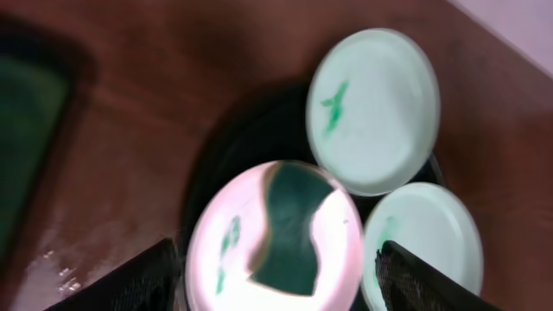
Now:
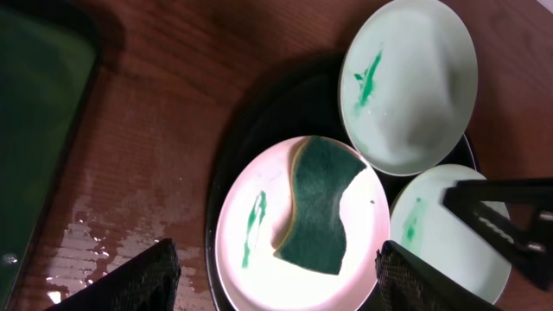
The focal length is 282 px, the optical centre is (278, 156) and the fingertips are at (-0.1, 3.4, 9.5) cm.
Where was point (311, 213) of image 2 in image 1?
[284, 236]
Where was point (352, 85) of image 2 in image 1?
[319, 112]
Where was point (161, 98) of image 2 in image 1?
[133, 127]
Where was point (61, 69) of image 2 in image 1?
[31, 103]
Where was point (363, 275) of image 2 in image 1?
[338, 294]
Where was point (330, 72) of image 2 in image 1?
[299, 99]
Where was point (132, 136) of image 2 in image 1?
[104, 166]
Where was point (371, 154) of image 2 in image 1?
[343, 175]
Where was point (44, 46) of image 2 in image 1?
[13, 80]
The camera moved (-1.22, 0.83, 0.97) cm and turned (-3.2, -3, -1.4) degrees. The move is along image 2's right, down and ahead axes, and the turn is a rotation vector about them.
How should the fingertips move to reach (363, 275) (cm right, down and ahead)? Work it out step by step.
Same point in image 1: (338, 294)
Lens distortion: small
Corrected for the turn = (338, 294) rotated by (3.2, 3, 1.4) degrees = (349, 278)
Parallax in x = 349 − 363 = -14 px
Pixels from centre = 349 − 278 = 71 px
Depth = (focal length × move right − pixels from centre × move ahead) / parallax = (282 × (-1.22) − 71 × 0.97) / (-14) = (-344.04 − 68.87) / (-14) = -412.91 / (-14) = 29.5 cm
Right of the camera ≈ 8.9 cm
Down from the camera ≈ 12.6 cm
Offset = (right, down, depth) − fingertips = (8.9, 12.6, 29.5) − (-0.1, 3.4, 9.5) = (9.0, 9.2, 20.0) cm
Between the fingers? no
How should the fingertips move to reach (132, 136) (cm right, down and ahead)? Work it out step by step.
Same point in image 1: (104, 166)
Lens distortion: small, but the parallax is too slight for a reliable depth
Depth ≈ 22.4 cm
Right of the camera = (x − centre x) × depth / focal length = (132 − 278) × 22.4 / 282 = -11.6 cm
Down from the camera = (y − centre y) × depth / focal length = (136 − 156) × 22.4 / 282 = -1.6 cm
Offset = (right, down, depth) − fingertips = (-11.6, -1.6, 22.4) − (-0.1, 3.4, 9.5) = (-11.5, -5.0, 12.9) cm
Between the fingers? no
